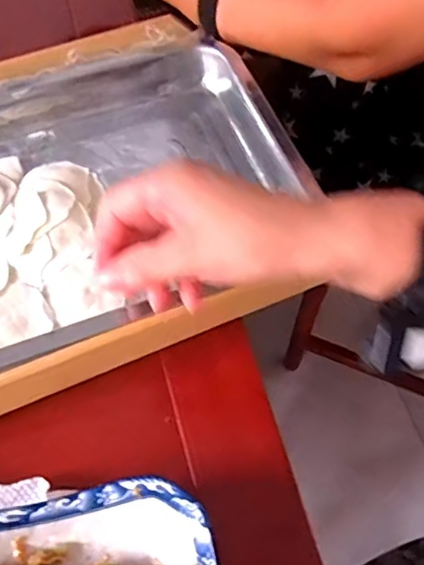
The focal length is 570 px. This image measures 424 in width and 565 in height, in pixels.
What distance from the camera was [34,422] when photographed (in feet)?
1.27

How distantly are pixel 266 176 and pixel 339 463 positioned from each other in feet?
2.60

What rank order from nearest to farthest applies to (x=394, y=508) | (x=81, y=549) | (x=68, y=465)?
1. (x=81, y=549)
2. (x=68, y=465)
3. (x=394, y=508)

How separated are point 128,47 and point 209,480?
0.39 metres

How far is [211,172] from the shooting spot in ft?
1.00

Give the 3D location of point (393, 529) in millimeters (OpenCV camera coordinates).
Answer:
(352, 480, 1040)

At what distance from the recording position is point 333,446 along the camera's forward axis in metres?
1.10

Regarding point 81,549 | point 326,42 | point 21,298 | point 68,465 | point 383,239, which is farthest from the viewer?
point 326,42

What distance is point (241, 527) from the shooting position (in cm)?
34.8

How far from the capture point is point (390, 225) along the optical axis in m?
0.29

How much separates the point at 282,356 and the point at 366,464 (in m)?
0.27

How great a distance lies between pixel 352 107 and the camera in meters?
0.69

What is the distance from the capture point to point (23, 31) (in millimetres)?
605

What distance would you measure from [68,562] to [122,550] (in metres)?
0.03

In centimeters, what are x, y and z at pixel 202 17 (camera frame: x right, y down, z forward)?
(-0.7, -23.8, 54.6)

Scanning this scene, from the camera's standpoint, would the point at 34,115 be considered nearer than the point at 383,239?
No

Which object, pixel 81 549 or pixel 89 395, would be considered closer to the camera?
pixel 81 549

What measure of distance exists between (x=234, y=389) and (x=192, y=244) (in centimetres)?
13.6

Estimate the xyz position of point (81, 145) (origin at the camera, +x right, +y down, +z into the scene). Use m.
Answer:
(-0.114, -0.118, 0.521)

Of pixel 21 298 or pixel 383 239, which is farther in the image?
pixel 21 298

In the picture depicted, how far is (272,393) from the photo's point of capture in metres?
1.13

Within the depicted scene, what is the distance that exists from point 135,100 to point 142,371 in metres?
0.27

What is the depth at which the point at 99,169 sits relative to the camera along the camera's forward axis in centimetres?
50.4
